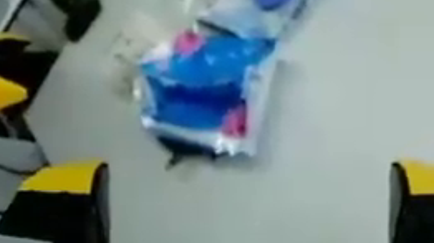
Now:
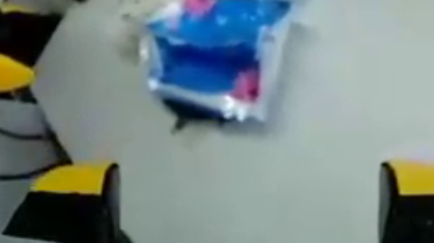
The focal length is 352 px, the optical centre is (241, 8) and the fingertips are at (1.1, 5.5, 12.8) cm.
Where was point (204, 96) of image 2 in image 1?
[195, 133]
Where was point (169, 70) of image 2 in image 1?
[162, 108]
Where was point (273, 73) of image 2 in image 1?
[260, 110]
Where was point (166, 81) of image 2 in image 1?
[159, 119]
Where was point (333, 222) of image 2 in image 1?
out of view
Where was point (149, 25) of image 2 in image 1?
[141, 66]
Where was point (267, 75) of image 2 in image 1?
[254, 112]
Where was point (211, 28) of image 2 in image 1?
[200, 69]
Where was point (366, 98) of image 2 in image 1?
[351, 129]
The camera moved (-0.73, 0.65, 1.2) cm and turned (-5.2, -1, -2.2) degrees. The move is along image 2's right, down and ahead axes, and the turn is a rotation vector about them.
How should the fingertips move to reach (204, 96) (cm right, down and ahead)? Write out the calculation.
Same point in image 1: (195, 133)
Lens distortion: small
Without the rotation = (195, 133) rotated by (5.2, 1, 2.2) degrees = (198, 96)
Parallax in x = 198 - 204 = -6 px, too small to triangulate
Depth by eye: about 28.8 cm
Right of the camera: about -3.1 cm
Down from the camera: about 7.4 cm
From the fingertips = (right, down, depth) - fingertips = (-3.1, 7.4, 28.8) - (1.1, 5.5, 12.8) = (-4.2, 1.9, 16.0) cm
Would the fingertips close on that exact spot? no
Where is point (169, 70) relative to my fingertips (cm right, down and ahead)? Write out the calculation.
Same point in image 1: (162, 108)
Lens distortion: small
Without the rotation = (162, 108) rotated by (5.2, 1, 2.2) degrees = (167, 71)
Parallax in x = 167 - 169 = -2 px, too small to triangulate
Depth by eye: about 31.9 cm
Right of the camera: about -6.7 cm
Down from the camera: about 5.8 cm
From the fingertips = (right, down, depth) - fingertips = (-6.7, 5.8, 31.9) - (1.1, 5.5, 12.8) = (-7.8, 0.3, 19.1) cm
Would the fingertips close on that exact spot? no
